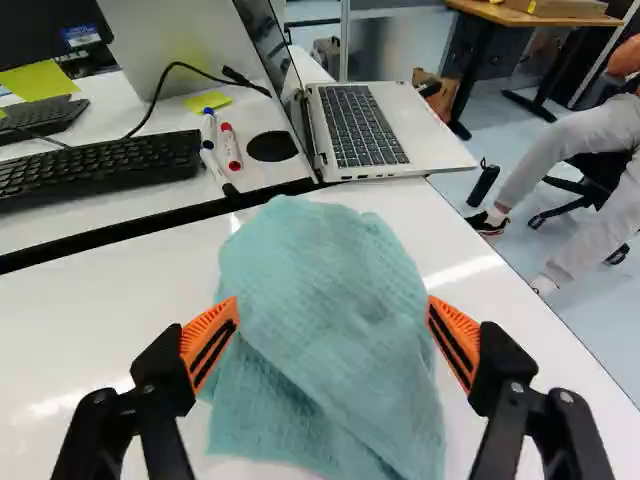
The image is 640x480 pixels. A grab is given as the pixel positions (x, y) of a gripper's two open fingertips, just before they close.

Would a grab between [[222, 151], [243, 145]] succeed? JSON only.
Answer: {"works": true}

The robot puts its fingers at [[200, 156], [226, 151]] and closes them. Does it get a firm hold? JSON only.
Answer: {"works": false, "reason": "finger_hits_object"}

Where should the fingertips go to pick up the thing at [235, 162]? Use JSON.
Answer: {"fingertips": [[220, 150], [245, 145]]}

